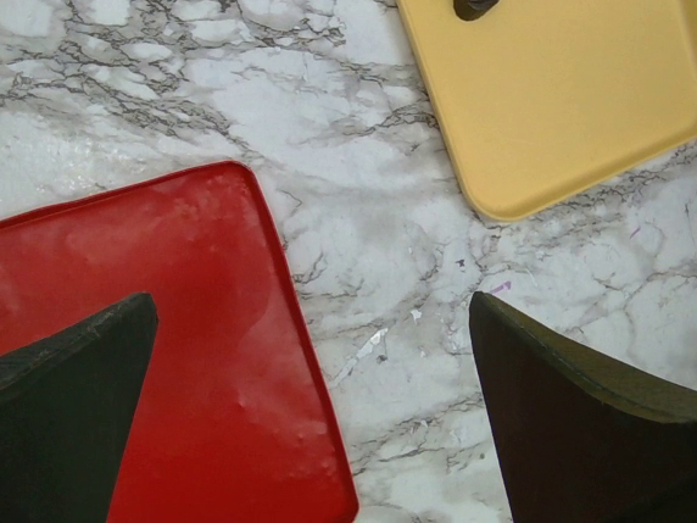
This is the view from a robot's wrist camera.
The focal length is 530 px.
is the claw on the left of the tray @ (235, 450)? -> no
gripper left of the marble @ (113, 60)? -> no
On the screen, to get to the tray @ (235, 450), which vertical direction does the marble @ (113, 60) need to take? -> down
